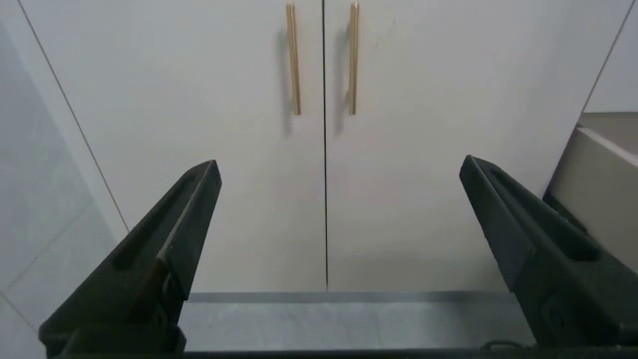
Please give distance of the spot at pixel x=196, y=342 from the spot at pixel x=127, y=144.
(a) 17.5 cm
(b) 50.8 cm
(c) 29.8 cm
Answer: (b)
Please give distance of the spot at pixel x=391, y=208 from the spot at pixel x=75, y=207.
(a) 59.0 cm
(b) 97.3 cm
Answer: (a)
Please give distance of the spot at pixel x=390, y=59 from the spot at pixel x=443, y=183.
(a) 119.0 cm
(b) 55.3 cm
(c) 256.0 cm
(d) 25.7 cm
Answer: (d)
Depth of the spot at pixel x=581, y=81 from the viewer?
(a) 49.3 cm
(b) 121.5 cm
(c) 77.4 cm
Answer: (a)
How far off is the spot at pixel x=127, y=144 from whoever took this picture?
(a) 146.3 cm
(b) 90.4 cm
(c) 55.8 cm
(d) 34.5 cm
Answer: (c)
